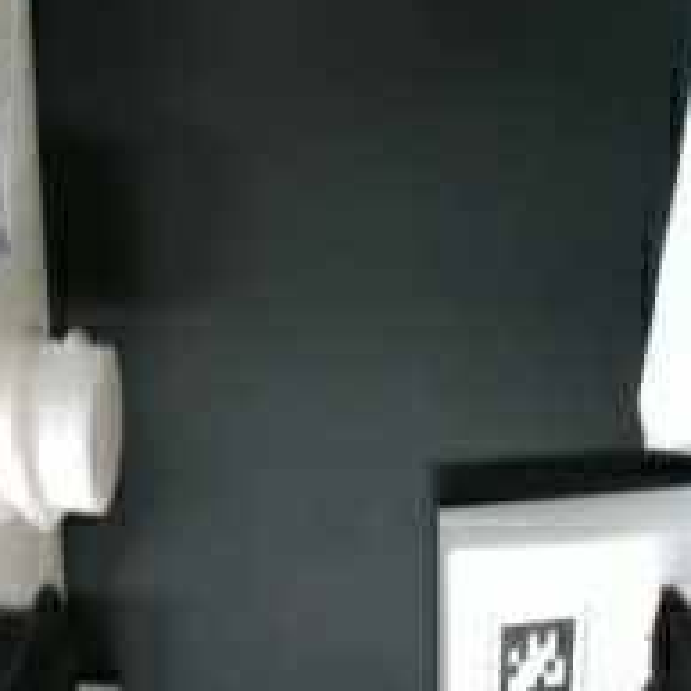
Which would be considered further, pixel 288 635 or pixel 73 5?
pixel 288 635

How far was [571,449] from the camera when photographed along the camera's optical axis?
15.7cm

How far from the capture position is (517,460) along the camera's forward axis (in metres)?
0.157

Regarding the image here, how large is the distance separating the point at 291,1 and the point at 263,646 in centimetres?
10.3

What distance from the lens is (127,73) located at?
0.134 meters

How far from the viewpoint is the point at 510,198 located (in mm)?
143

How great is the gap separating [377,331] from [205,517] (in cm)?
5.7

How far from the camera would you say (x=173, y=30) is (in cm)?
13.3

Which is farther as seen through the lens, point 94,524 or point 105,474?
point 94,524

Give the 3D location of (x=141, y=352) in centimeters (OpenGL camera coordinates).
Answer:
(-5.4, -0.1, -14.8)

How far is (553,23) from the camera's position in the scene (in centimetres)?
13.5

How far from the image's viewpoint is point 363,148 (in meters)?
0.139

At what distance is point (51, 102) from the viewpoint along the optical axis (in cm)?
13.5

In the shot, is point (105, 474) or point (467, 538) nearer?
point (105, 474)

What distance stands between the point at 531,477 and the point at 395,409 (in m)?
0.040

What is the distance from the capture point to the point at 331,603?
0.542 ft

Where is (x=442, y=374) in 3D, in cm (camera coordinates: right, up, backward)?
(2.6, -0.4, -15.2)

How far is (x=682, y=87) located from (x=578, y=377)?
0.152ft

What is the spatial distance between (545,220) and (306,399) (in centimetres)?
6.7

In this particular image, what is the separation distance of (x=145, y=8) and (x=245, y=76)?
24mm

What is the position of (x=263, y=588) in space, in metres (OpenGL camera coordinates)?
(-0.024, -0.040, -0.164)
